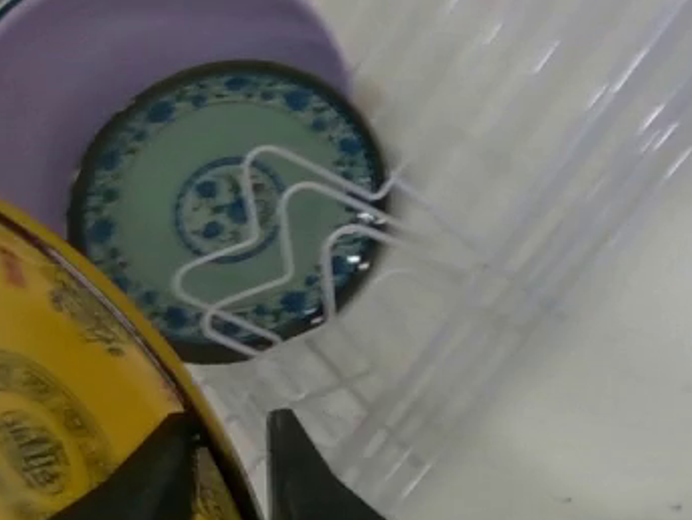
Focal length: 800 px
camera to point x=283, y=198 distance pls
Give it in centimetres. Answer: 37.3 cm.
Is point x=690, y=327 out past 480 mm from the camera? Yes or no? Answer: No
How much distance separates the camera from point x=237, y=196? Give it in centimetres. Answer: It's about 36.6 cm away.
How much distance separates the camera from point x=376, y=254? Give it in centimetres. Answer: Looks like 39.6 cm.
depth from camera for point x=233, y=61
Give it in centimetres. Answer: Its depth is about 32.1 cm.
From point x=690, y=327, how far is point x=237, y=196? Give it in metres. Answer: roughly 0.194 m
